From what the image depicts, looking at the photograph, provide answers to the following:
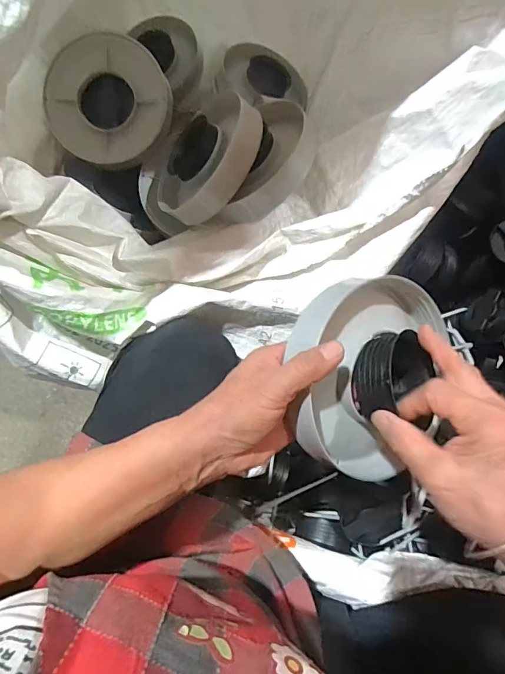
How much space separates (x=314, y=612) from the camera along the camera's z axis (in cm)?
42.1

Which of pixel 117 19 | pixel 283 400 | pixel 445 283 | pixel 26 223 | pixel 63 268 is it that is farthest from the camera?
pixel 117 19

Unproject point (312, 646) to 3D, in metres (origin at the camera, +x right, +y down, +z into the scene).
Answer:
(0.056, 0.284, 0.398)

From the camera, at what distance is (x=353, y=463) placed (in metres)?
0.355

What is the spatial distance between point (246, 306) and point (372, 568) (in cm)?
32.2

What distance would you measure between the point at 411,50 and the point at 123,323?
515 millimetres

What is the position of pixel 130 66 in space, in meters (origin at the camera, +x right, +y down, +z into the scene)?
(-0.153, -0.338, 0.542)

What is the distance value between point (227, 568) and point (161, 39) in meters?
0.784

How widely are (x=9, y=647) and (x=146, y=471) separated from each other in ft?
0.376

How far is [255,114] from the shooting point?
0.469 m

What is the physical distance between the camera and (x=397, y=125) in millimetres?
453

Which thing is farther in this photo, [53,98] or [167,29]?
[167,29]

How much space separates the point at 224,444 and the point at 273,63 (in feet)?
2.258

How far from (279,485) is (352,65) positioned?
0.586 meters

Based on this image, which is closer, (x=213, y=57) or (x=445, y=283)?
(x=445, y=283)

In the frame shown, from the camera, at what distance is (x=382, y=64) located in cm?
57.5

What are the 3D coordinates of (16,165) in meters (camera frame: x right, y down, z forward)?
(-0.211, -0.152, 0.385)

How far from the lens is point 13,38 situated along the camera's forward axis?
26.1cm

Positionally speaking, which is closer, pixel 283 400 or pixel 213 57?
pixel 283 400

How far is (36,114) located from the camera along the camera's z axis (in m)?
0.565

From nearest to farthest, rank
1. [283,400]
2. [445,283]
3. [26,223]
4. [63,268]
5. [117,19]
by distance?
[283,400], [26,223], [63,268], [445,283], [117,19]

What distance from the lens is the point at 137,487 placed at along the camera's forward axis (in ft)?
0.940

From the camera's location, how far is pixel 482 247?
55.6 centimetres
